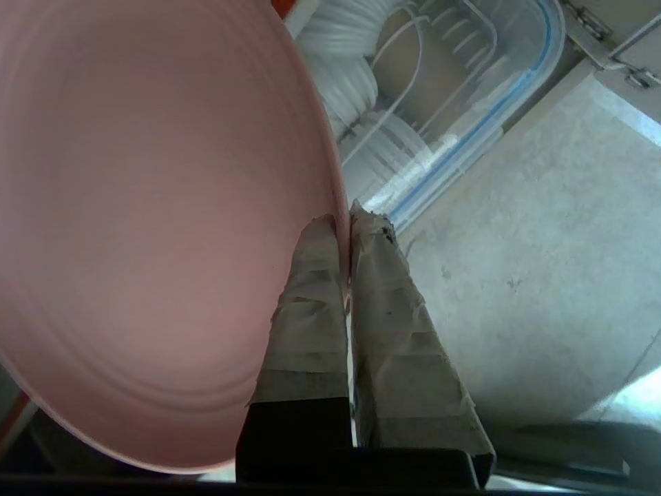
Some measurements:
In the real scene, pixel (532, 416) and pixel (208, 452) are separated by 63.4 centimeters, point to point.
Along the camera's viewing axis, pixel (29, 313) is 18.3 centimeters out.
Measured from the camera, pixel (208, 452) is 15.8 centimeters away.
